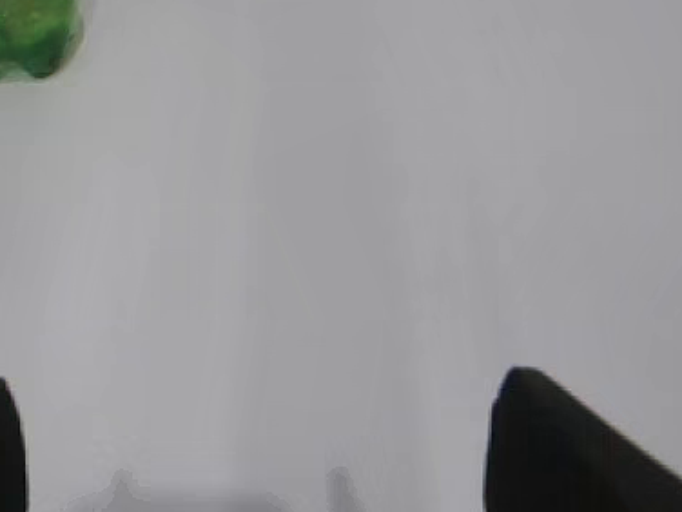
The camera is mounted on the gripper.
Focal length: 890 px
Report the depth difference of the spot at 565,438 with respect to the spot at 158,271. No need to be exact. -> -8 inches
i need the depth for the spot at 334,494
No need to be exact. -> 10 inches
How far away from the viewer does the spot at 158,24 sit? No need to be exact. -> 15 inches
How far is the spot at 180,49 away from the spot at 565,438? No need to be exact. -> 12 inches
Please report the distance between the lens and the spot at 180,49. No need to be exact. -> 15 inches
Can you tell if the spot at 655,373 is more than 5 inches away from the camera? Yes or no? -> yes
